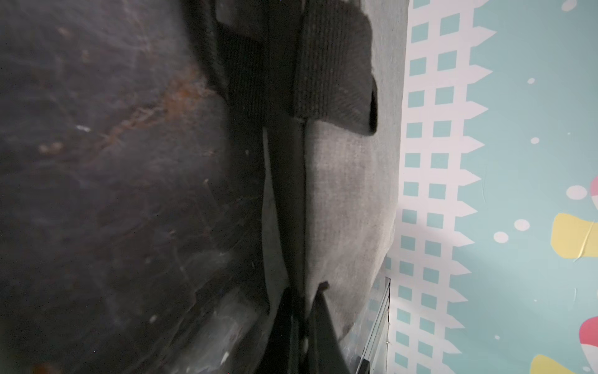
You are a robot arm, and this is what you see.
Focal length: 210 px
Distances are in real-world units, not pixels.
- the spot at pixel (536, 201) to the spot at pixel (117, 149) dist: 56 centimeters
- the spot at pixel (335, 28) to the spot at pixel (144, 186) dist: 8 centimeters
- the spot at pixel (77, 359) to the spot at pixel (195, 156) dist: 6 centimeters
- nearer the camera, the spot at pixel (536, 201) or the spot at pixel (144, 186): the spot at pixel (144, 186)
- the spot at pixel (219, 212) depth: 9 centimeters
